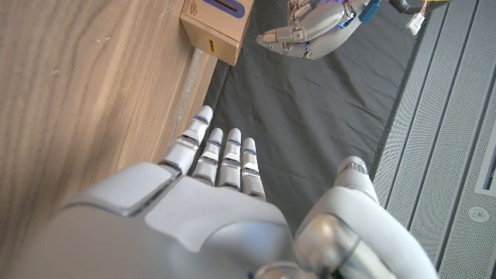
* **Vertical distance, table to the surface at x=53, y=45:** 0 centimeters
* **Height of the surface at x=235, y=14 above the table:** 7 centimeters
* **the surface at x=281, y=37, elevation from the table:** 15 centimeters
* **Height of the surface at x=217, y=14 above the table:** 5 centimeters
